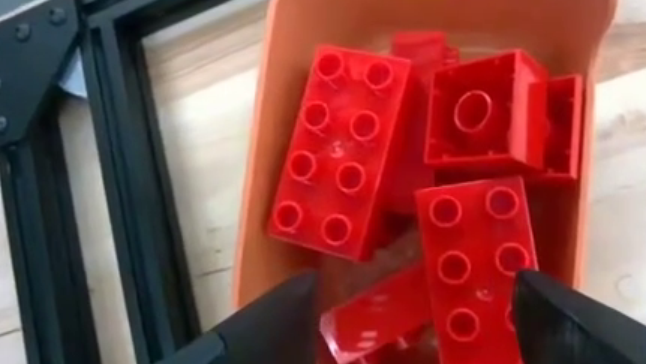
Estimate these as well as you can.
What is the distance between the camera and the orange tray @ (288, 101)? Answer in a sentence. Relative to the camera, the orange tray @ (288, 101) sits at a depth of 6.6 inches.
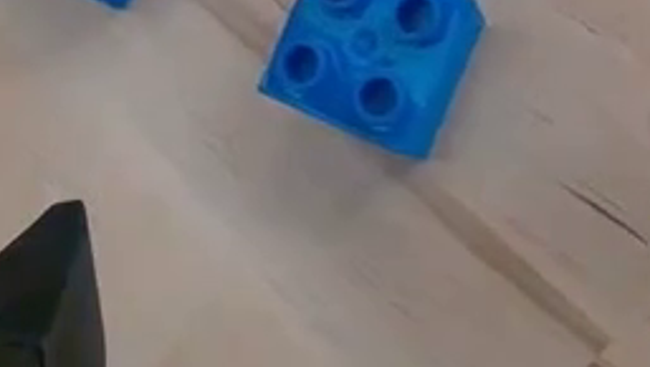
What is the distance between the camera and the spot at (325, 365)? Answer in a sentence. Relative to the camera, the spot at (325, 365) sits at a depth of 6.8 inches.
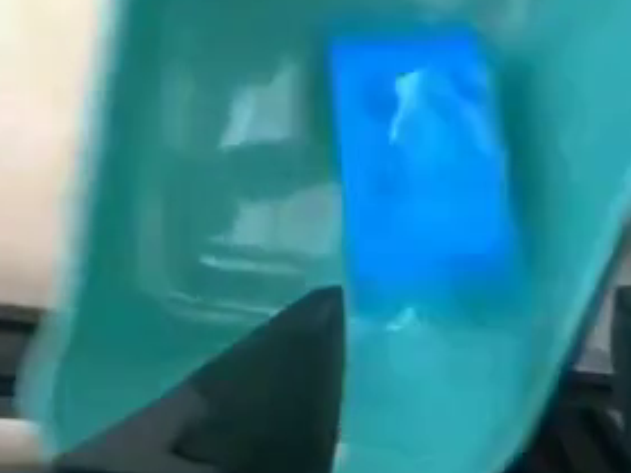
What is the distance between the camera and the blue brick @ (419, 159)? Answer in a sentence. Relative to the camera, the blue brick @ (419, 159) sits at a depth of 6.3 inches.
